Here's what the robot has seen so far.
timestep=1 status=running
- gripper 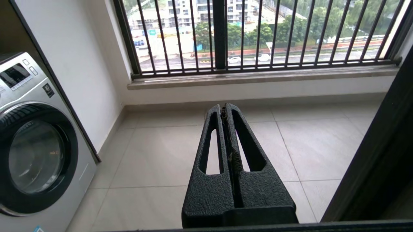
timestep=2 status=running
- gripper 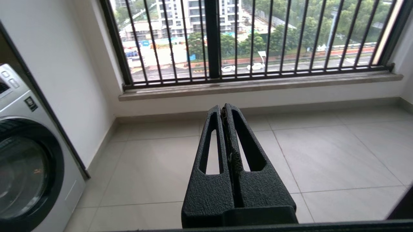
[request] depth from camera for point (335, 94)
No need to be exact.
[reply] That's 1.8 m.
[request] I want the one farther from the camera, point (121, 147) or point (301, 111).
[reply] Point (301, 111) is the more distant one.
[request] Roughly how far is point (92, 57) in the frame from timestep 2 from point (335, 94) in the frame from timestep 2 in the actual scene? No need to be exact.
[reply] I'd say 2.0 m.
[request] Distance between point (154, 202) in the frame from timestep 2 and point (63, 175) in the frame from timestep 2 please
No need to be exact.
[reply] Looks like 0.5 m.
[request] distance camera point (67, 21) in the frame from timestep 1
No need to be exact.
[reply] 1.2 m, roughly.
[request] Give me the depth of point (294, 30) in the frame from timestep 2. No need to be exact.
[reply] Depth: 1.6 m.
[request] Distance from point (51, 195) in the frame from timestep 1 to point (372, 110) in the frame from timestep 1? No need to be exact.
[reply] About 2.3 m apart.
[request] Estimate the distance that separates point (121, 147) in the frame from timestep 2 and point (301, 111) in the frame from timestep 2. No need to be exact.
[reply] It's about 1.5 m.
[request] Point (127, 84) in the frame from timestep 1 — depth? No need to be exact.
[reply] Its depth is about 1.8 m.
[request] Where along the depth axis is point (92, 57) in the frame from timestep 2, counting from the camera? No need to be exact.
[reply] That's 1.5 m.
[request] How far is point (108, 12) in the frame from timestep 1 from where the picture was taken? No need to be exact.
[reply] 1.5 m, roughly.
